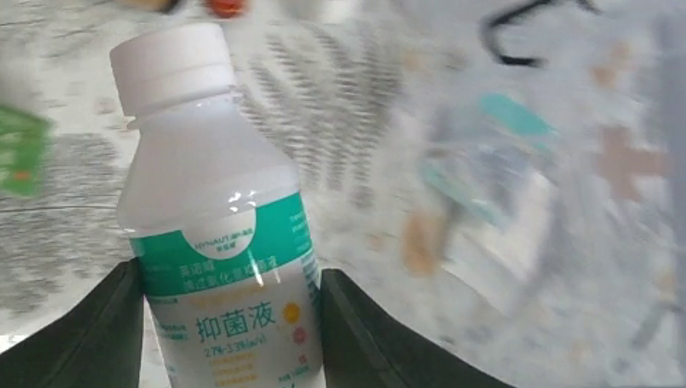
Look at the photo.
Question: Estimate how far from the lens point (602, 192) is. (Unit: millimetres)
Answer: 587 millimetres

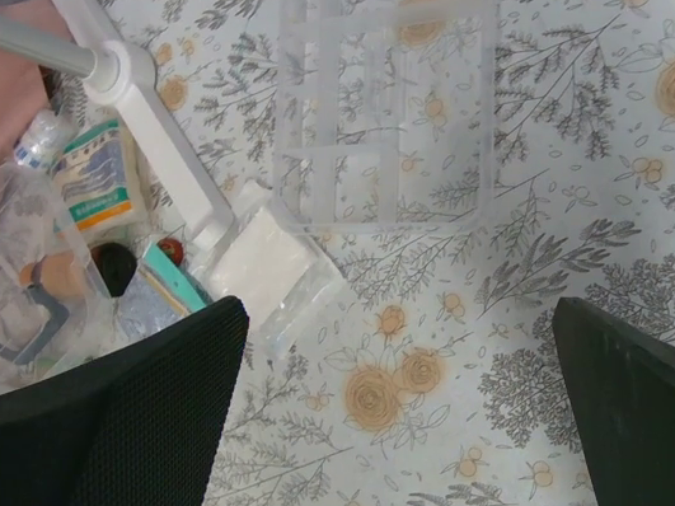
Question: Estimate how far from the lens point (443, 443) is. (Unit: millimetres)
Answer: 355 millimetres

